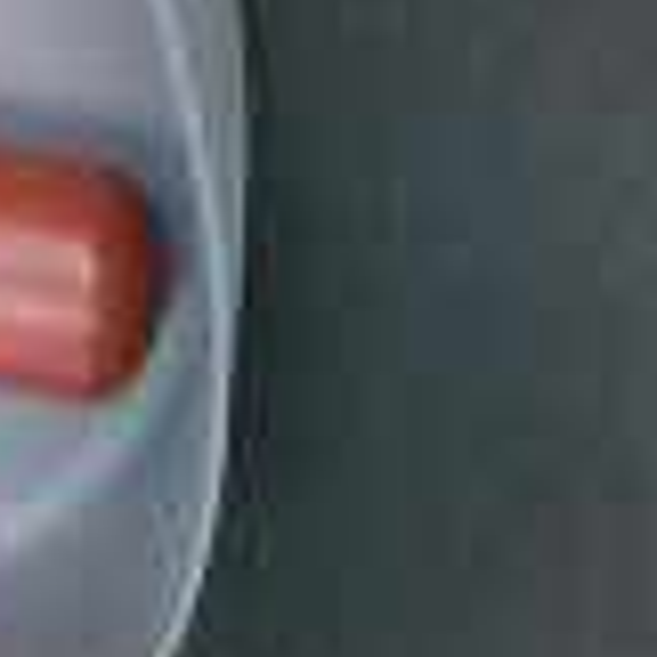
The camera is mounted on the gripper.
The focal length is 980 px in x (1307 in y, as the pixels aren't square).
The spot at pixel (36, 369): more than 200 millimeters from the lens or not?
No.
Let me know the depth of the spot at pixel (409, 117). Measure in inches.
4.6 inches.
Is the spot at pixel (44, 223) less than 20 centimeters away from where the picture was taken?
Yes.
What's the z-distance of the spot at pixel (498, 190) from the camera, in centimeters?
12.1 centimeters.
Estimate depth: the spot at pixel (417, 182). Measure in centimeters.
12.0 centimeters.
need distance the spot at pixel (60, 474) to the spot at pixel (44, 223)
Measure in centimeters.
3.4 centimeters.
